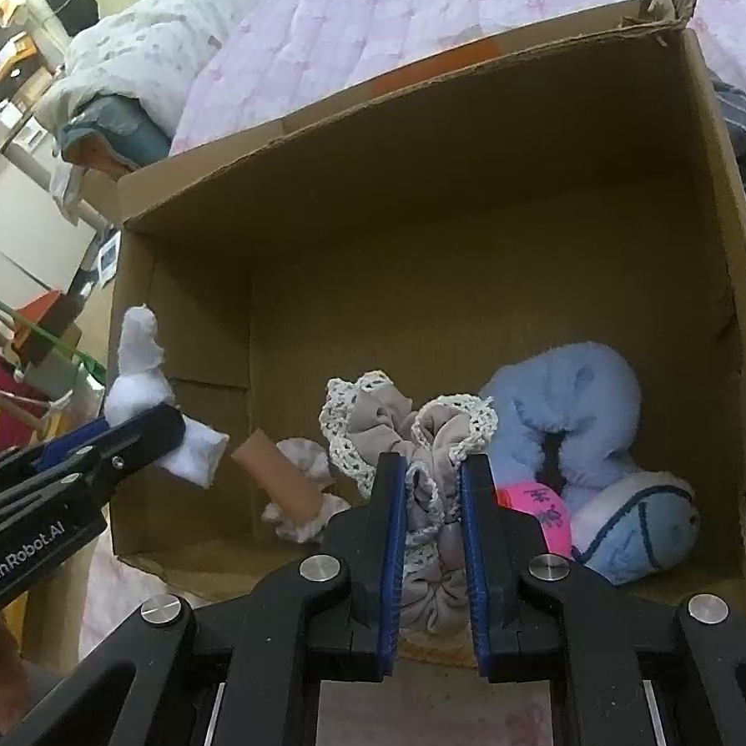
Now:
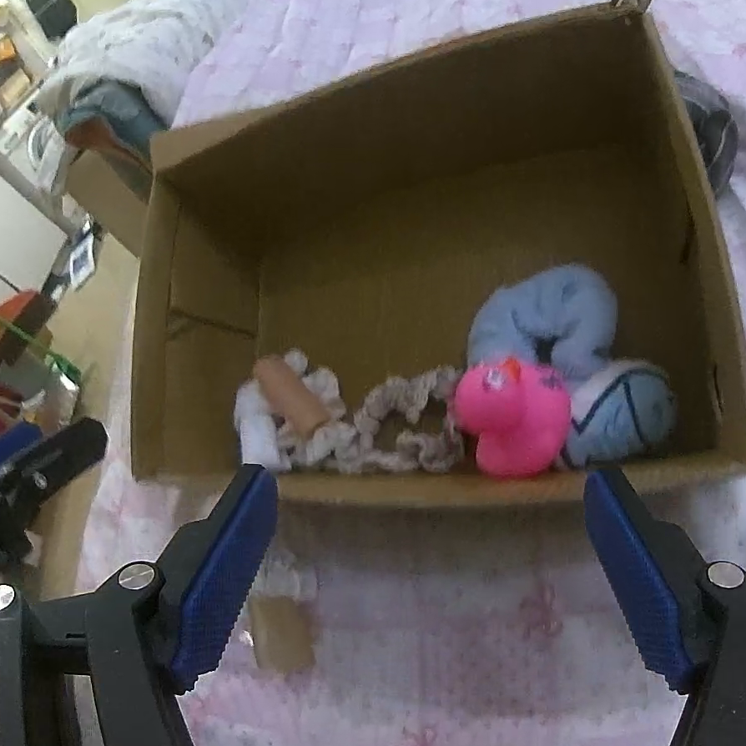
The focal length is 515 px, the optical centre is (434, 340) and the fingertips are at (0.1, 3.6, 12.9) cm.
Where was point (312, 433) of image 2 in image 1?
[302, 514]
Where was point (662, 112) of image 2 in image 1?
[703, 148]
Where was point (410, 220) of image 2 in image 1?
[409, 270]
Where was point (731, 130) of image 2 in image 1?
out of view
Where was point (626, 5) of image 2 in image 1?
[661, 16]
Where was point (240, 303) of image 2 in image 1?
[228, 358]
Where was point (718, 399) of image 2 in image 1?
out of view
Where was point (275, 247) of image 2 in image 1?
[268, 293]
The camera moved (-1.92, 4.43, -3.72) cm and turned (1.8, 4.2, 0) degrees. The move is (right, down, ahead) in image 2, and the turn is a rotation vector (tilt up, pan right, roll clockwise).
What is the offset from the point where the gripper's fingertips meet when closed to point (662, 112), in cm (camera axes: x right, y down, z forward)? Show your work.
In image 1: (703, 148)
Lens distortion: too large to triangulate
Estimated depth ~ 19.3 cm
Right of the camera ~ 10.0 cm
Down from the camera ~ -10.0 cm
From the fingertips = (right, down, depth) - fingertips = (10.0, -10.0, 19.3) - (0.1, 3.6, 12.9) = (9.9, -13.6, 6.4) cm
Between the fingers? no
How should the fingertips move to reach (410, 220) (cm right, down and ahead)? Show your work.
In image 1: (409, 270)
Lens distortion: small
Corrected for the turn = (409, 270) rotated by (-1.8, -4.2, 0) degrees = (371, 286)
Disparity in y = 286 - 220 = 66 px
Pixels from centre = 286 - 340 = -54 px
Depth = (focal length * move down - pixels from centre * move ahead) / disparity = (515 * 4.43 - (-54) * (-3.72)) / 66 = (2281.45 - 200.88) / 66 = 2080.57 / 66 = 31.5 cm
Right of the camera ~ -1.5 cm
Down from the camera ~ -7.5 cm
From the fingertips = (right, down, depth) - fingertips = (-1.5, -7.5, 31.5) - (0.1, 3.6, 12.9) = (-1.6, -11.1, 18.6) cm
Between the fingers? no
